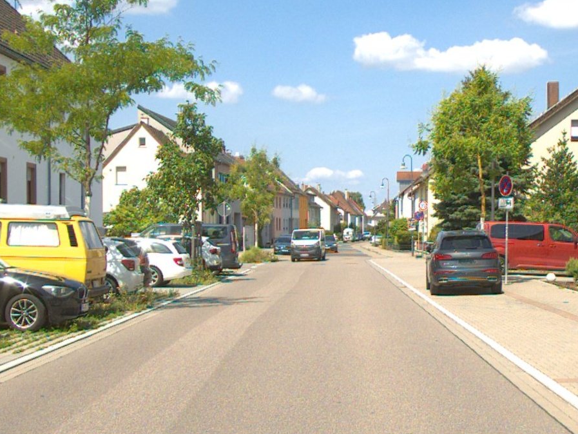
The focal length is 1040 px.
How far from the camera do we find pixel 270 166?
6690 centimetres

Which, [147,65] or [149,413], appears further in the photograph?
[147,65]

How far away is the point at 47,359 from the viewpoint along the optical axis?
14.0 meters

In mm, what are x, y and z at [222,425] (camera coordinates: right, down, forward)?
(-542, 1641, 8598)

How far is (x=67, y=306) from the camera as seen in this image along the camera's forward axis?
17238mm

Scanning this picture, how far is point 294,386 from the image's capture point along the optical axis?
10725mm

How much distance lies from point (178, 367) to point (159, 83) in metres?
12.2

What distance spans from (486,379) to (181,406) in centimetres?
364

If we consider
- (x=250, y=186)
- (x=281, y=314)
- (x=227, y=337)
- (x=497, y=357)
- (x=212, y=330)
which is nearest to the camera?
(x=497, y=357)

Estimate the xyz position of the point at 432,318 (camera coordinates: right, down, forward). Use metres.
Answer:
(2.72, 1.84, 19.55)

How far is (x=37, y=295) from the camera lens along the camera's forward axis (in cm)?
1740

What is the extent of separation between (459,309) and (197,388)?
1203cm

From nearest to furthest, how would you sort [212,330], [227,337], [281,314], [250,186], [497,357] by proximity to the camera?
1. [497,357]
2. [227,337]
3. [212,330]
4. [281,314]
5. [250,186]

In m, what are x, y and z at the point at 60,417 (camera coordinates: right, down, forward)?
(-1.98, 1.66, 9.18)

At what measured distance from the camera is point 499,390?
1050 centimetres

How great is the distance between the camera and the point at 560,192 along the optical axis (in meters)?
43.2

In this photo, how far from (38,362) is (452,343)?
18.9 ft

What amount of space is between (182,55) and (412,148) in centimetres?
1188

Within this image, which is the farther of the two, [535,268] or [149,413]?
[535,268]

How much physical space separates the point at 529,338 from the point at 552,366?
351 cm

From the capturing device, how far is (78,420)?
893 centimetres

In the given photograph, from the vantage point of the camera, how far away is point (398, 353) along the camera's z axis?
541 inches

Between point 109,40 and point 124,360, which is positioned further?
point 109,40
